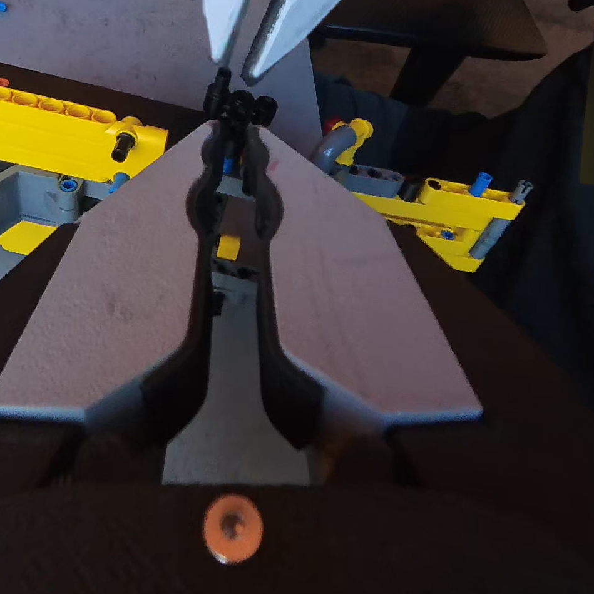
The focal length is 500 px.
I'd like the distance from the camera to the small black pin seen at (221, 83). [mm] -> 151 mm.
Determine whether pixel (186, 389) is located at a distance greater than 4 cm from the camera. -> Yep.
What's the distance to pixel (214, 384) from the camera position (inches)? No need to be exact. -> 8 in.
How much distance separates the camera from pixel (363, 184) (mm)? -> 182 mm.
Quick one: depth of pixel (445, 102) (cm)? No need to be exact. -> 122 cm.
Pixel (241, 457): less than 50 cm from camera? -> Yep.
